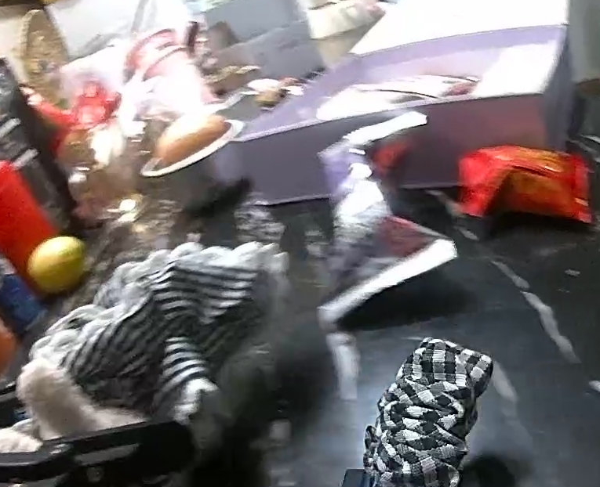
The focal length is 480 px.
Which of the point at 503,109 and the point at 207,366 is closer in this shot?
the point at 207,366

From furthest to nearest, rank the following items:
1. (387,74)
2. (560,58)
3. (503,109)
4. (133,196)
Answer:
(133,196)
(387,74)
(560,58)
(503,109)

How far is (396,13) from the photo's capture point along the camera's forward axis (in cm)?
55.9

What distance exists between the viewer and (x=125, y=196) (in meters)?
0.545

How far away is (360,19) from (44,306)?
1.615 feet

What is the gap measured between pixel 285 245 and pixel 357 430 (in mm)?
164

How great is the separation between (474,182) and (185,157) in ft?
0.851

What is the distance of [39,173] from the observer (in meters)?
0.545

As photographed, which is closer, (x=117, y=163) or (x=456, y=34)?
(x=456, y=34)

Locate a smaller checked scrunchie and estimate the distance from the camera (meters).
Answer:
(422, 447), 0.102 meters

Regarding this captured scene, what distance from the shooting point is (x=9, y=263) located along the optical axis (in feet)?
1.415

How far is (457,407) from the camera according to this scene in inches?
4.41

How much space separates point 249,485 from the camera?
0.558ft

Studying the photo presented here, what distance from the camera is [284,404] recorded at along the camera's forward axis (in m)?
0.198

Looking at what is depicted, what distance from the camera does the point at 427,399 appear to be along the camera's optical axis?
0.113 meters

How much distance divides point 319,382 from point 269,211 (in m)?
0.194

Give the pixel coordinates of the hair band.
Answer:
(161, 332)

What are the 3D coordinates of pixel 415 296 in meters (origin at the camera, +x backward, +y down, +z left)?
(-0.220, 0.024, -0.054)

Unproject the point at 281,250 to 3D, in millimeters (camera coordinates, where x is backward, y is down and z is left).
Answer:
(-312, 4, 12)
